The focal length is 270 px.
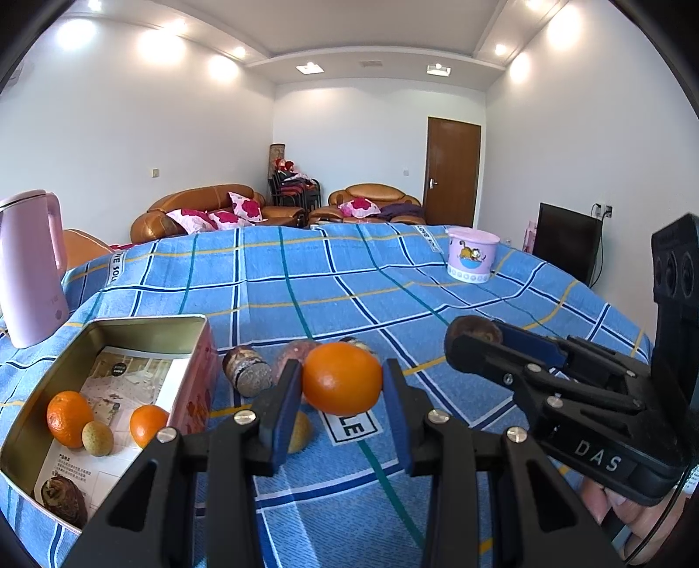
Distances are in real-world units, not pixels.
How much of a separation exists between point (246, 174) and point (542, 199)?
3.882 meters

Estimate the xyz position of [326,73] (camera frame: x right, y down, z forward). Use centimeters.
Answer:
(-24.7, -367.0, 319.6)

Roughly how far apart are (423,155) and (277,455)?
176.61 inches

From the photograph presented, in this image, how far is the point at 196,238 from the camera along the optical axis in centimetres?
41.1

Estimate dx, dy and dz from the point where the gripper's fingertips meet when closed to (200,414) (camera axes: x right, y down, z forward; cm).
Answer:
(-9.6, 4.4, 2.1)

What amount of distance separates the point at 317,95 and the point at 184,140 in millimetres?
2518

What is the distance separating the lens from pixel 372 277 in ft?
1.391

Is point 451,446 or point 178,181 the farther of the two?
point 178,181

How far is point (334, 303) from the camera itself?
34.1 centimetres

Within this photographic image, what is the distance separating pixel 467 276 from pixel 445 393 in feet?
0.975

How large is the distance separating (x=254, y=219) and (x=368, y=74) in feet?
10.104

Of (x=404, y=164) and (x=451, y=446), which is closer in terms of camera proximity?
(x=451, y=446)

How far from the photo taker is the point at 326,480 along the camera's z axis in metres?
0.132

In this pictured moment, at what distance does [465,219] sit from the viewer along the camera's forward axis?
12.936 ft

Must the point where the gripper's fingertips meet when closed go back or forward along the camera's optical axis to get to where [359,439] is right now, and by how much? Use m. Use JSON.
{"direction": "forward", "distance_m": 0.032}

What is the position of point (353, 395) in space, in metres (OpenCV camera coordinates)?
(0.005, 0.041, 0.109)

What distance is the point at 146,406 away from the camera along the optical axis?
13.0 centimetres

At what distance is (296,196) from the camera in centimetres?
375.5

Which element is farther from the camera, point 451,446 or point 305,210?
point 305,210

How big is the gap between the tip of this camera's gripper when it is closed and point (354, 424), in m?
0.071

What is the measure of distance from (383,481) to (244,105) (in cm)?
434.0

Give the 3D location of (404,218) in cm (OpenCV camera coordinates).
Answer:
(82.4, -106.5, 334.8)

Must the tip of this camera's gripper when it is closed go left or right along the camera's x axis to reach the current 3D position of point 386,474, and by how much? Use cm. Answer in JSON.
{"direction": "right", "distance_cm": 2.8}

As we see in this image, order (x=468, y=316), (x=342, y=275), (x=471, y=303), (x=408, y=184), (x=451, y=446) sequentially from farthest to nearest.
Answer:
1. (x=408, y=184)
2. (x=342, y=275)
3. (x=471, y=303)
4. (x=468, y=316)
5. (x=451, y=446)

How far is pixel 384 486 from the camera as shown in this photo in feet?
0.423

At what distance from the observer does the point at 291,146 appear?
396.3cm

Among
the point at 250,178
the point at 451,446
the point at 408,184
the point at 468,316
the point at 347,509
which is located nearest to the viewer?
the point at 451,446
